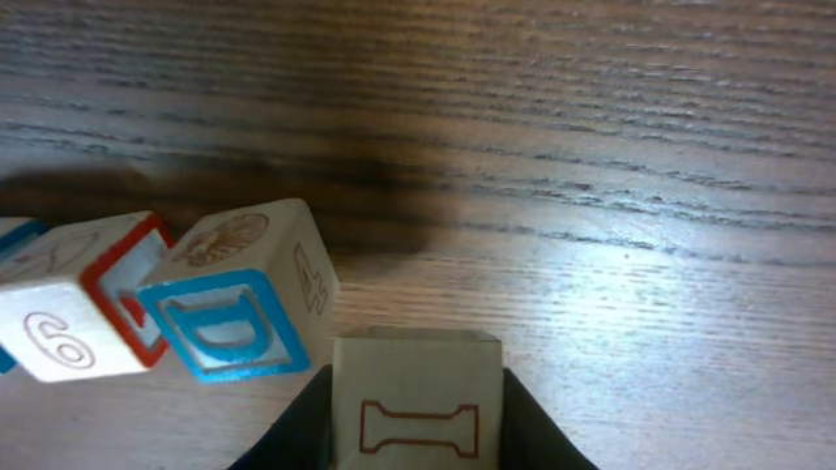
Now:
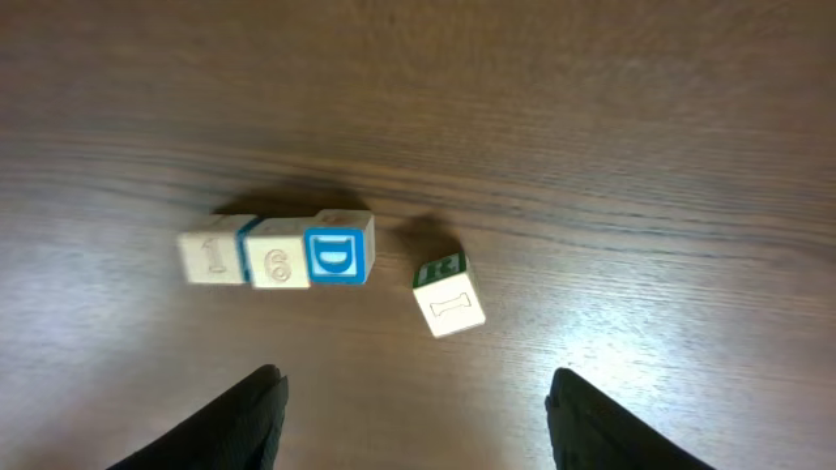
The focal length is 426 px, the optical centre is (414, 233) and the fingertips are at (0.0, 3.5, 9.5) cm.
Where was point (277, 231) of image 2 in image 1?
[32, 271]
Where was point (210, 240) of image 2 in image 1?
out of view
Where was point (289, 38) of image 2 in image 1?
out of view
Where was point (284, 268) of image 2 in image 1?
[75, 346]
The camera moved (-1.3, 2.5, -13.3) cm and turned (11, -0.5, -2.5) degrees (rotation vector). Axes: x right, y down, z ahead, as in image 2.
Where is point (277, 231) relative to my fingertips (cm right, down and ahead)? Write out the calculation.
Same point in image 1: (32, 271)
Lens distortion: small
Corrected for the turn = (32, 271) rotated by (-11, 0.5, 2.5) degrees = (23, 338)
Shift in x = 23 − 277 = -254 px
Pixels from centre = 23 − 414 = -391 px
Depth = (focal length × move right − pixels from centre × move ahead) / shift = (426 × (-1.3) − (-391) × (-13.3)) / (-254) = (-553.8 − 5200.3) / (-254) = -5754.1 / (-254) = 22.7 cm
Right of the camera = (x − centre x) × depth / focal length = (277 − 414) × 22.7 / 426 = -7.3 cm
Down from the camera = (y − centre y) × depth / focal length = (231 − 233) × 22.7 / 426 = -0.1 cm
Offset = (right, down, depth) − fingertips = (-7.3, -0.1, 22.7) − (0.0, 3.5, 9.5) = (-7.3, -3.6, 13.2) cm
If I closed now, would that point be between the fingertips? no
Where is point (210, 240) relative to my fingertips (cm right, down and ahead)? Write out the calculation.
Same point in image 1: out of view, so can't triangulate
Estimated depth ≈ 21.3 cm
Right of the camera = (x − centre x) × depth / focal length = (210 − 414) × 21.3 / 426 = -10.2 cm
Down from the camera = (y − centre y) × depth / focal length = (240 − 233) × 21.3 / 426 = 0.3 cm
Offset = (right, down, depth) − fingertips = (-10.2, 0.3, 21.3) − (0.0, 3.5, 9.5) = (-10.2, -3.2, 11.8) cm
If I closed now, would that point be between the fingertips? no
